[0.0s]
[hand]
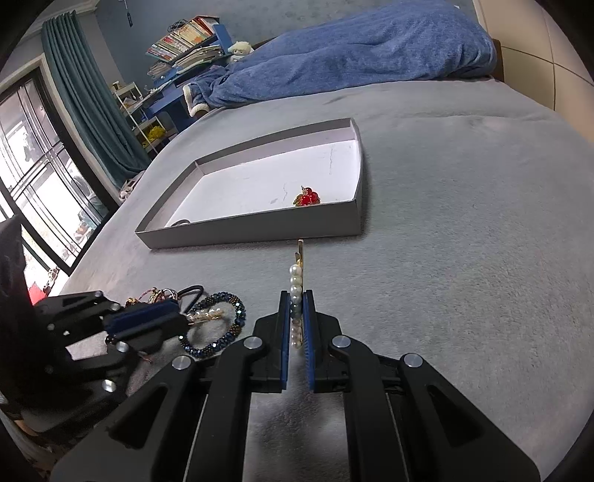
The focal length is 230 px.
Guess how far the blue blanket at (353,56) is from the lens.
628 mm
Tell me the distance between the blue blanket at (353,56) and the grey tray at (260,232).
858 mm
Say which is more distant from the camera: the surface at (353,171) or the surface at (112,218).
the surface at (112,218)
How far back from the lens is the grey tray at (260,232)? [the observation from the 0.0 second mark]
205 mm
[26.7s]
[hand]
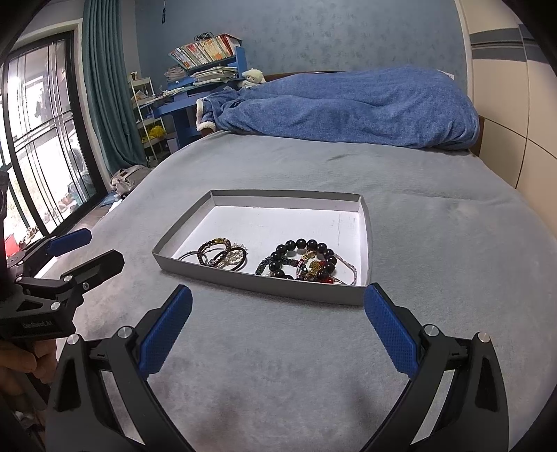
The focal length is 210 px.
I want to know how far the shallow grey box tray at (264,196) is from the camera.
390 mm
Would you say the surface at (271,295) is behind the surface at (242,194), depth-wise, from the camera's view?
nope
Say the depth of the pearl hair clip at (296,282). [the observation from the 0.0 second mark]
113 mm
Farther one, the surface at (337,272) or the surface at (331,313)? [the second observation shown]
the surface at (337,272)
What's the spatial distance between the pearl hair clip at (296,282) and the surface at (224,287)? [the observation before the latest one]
105 mm
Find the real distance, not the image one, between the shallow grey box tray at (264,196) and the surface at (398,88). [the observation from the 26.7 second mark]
884 mm
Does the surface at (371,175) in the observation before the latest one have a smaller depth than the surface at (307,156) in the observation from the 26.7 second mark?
yep
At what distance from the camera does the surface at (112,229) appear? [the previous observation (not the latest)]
425 mm
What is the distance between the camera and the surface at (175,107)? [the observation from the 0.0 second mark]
1544 mm
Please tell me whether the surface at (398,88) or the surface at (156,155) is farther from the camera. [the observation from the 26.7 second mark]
the surface at (156,155)
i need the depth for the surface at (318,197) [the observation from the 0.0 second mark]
216 mm
